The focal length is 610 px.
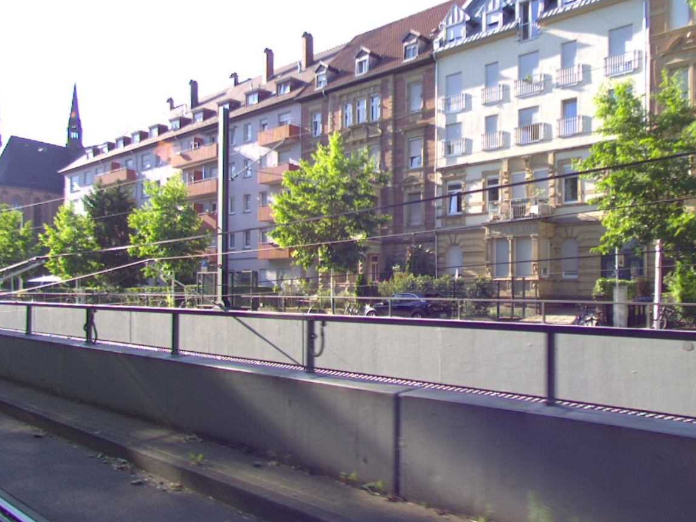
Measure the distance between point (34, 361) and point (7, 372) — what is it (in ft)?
3.67

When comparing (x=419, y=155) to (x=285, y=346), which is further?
(x=419, y=155)

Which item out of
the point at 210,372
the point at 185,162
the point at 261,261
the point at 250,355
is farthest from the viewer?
the point at 185,162

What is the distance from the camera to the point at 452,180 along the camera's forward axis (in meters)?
36.1

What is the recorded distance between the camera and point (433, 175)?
3686 cm

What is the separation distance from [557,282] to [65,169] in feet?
214

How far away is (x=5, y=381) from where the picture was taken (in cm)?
899

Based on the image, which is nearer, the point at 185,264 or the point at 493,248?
the point at 493,248

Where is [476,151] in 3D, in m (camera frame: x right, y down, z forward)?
(7.47, -6.15, 34.76)

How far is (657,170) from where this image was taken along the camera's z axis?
1718 cm

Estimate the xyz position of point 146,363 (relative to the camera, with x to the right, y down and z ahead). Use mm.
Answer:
(-7292, 3630, 22411)

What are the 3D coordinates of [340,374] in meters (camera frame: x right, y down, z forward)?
(-0.17, 2.80, 15.31)

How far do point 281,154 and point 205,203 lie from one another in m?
10.7

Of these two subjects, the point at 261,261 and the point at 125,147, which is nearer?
the point at 261,261

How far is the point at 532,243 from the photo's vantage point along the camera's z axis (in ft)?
99.3

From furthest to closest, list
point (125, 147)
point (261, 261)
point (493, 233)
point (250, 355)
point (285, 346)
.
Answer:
point (125, 147) > point (261, 261) > point (493, 233) > point (250, 355) > point (285, 346)

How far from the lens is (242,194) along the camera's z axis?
50.7 metres

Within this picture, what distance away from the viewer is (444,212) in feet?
119

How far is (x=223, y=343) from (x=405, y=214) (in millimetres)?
21364

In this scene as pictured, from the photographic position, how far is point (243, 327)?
1826 cm

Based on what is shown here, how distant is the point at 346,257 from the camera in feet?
91.9

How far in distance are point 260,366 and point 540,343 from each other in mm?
8920

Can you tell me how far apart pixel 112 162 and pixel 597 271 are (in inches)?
2156
